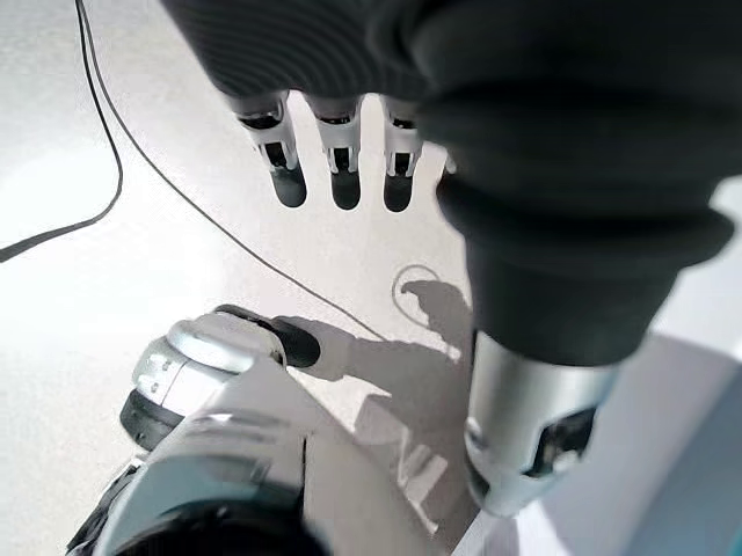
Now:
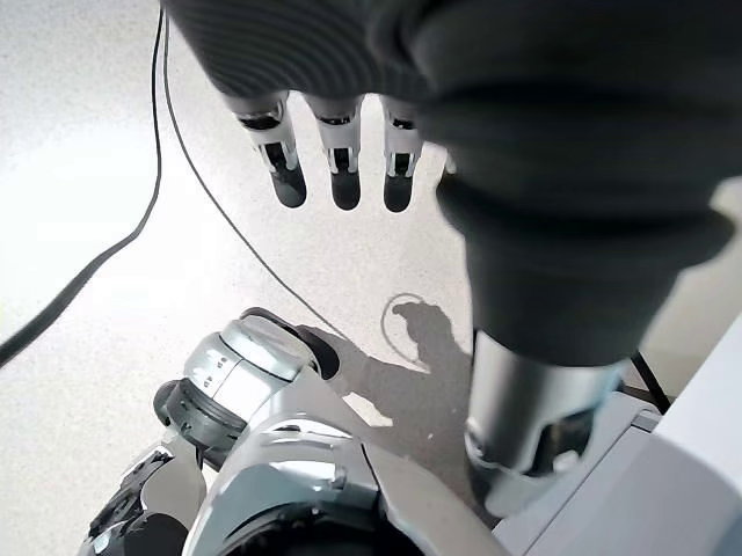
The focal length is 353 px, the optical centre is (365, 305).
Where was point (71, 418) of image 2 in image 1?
[54, 443]
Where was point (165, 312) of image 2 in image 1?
[131, 323]
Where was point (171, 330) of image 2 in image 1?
[140, 341]
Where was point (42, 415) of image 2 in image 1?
[24, 444]
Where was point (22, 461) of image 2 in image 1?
[13, 492]
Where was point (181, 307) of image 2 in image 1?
[147, 316]
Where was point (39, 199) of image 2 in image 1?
out of view
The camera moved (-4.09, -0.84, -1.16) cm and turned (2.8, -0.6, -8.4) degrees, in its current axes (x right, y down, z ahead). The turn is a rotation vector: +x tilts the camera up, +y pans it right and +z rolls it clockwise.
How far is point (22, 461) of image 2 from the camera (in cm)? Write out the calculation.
In image 1: (13, 492)
Lens distortion: small
Without the rotation = (13, 492) rotated by (-2.8, 0.6, 8.4) degrees = (-13, 458)
Shift in x = -13 - 22 = -35 px
Pixels from centre = -13 - 365 = -378 px
Depth = (focal length * move right - pixels from centre * move ahead) / shift = (353 * (-4.09) - (-378) * (-1.16)) / (-35) = (-1443.77 - 438.48) / (-35) = -1882.25 / (-35) = 53.8 cm
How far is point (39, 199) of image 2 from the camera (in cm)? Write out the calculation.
In image 1: out of view, so can't triangulate
Depth: about 55.2 cm
